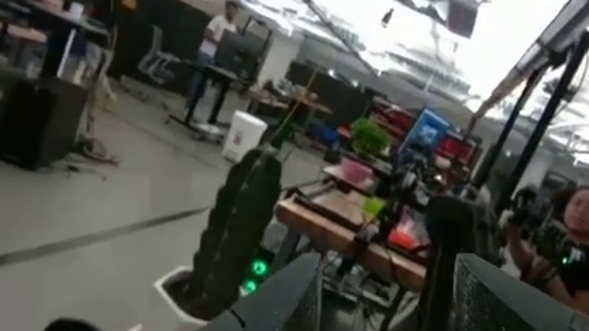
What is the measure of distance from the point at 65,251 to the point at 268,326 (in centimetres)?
264.8

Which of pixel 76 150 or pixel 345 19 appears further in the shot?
pixel 345 19

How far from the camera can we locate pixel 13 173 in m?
3.01

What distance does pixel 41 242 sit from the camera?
2.41 metres

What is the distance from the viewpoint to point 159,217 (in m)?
3.23

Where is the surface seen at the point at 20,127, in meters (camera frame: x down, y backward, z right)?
(-0.231, -3.115, -1.710)

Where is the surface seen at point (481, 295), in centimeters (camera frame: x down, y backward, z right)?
(2.5, -8.2, 3.5)

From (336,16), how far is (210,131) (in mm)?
1961

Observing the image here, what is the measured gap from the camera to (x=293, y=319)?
7.2 cm

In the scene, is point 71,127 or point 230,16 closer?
point 71,127

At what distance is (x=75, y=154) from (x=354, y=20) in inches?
115.11

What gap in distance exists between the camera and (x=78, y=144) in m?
3.78

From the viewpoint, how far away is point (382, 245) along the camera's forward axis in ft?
5.52

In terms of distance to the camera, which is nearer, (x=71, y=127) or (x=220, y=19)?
(x=71, y=127)

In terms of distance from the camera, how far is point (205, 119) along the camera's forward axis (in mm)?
5560

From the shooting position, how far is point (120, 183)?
11.477 ft

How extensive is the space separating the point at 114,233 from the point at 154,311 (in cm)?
240.2

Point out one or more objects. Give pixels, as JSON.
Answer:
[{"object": "person", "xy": [581, 242]}]
